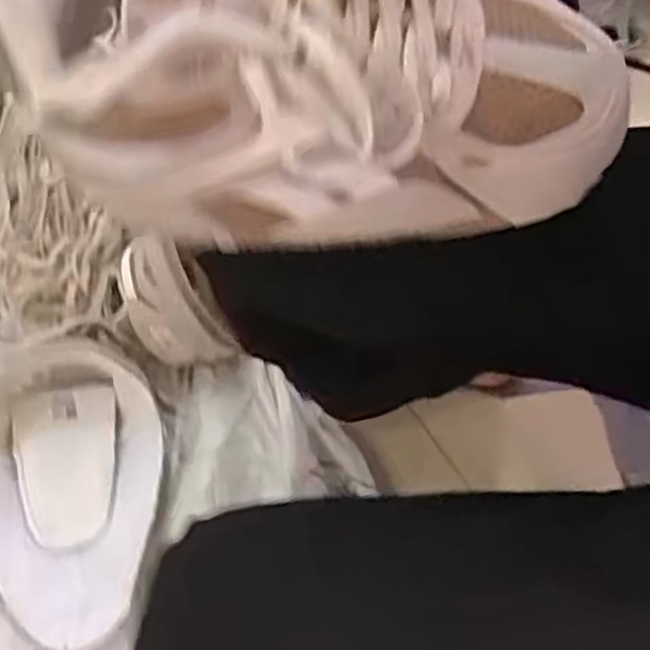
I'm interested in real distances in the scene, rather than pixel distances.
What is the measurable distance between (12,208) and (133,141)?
1.682ft

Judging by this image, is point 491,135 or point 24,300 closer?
point 491,135

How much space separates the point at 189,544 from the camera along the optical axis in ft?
1.08

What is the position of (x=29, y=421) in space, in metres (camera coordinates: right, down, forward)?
(-0.267, 0.085, 0.684)

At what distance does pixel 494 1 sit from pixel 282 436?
0.47 m

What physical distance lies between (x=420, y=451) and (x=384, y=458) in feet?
0.10

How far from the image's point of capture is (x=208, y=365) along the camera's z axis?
2.274ft

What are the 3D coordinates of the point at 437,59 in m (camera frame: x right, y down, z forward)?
(0.041, -0.098, 0.269)

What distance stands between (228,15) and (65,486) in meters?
0.53

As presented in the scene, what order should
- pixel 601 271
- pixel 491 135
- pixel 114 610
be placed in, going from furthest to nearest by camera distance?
pixel 114 610 → pixel 601 271 → pixel 491 135

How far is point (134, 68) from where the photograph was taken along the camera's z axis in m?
0.23

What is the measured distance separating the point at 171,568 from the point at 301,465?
0.36m

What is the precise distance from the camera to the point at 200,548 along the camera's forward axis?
0.33 metres

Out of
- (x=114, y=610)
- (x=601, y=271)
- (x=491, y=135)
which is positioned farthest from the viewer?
(x=114, y=610)

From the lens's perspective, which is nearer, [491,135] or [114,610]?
[491,135]

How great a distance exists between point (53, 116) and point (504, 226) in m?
0.18

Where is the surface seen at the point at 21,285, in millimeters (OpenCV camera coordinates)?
(-286, -38, 693)

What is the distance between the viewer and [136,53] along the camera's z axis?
0.731 ft

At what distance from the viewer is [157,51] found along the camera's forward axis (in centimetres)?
22.1

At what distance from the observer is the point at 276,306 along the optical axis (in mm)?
396

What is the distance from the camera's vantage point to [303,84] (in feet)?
0.79

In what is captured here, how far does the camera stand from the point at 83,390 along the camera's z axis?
0.68m
